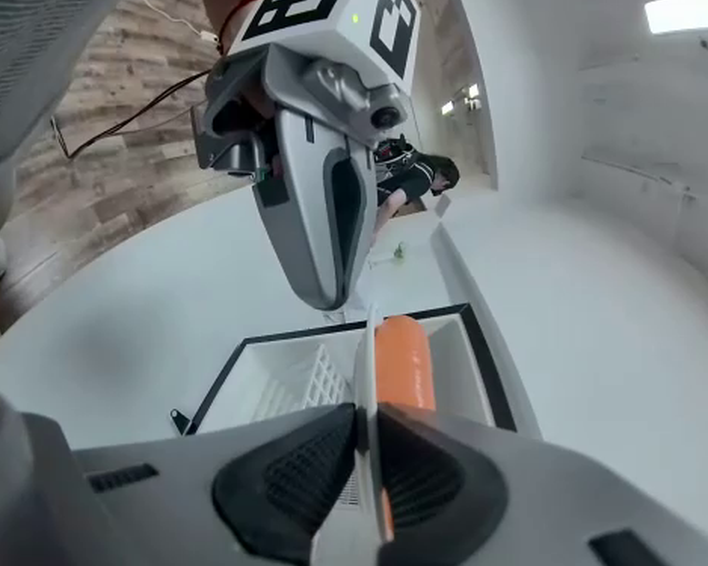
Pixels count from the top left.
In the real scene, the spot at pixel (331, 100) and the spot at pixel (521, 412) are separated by 38 in, point to point.
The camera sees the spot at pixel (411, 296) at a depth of 58 in.
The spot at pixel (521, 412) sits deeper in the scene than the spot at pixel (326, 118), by 20 in.
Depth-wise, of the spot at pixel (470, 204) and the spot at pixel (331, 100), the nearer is the spot at pixel (331, 100).
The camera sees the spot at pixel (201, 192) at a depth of 48 in.
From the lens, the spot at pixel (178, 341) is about 13 in away.
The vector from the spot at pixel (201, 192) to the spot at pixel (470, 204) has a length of 86 in.
